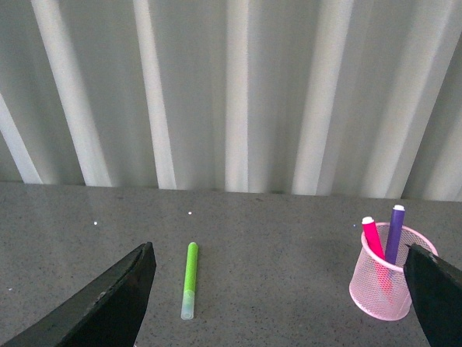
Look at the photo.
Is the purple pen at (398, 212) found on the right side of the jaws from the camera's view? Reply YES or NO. YES
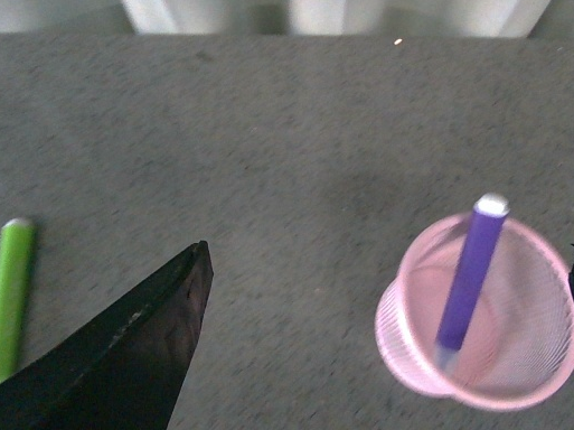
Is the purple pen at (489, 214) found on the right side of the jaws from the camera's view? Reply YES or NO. YES
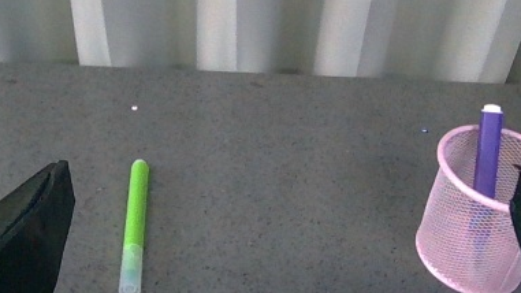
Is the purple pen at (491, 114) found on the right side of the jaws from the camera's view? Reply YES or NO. YES
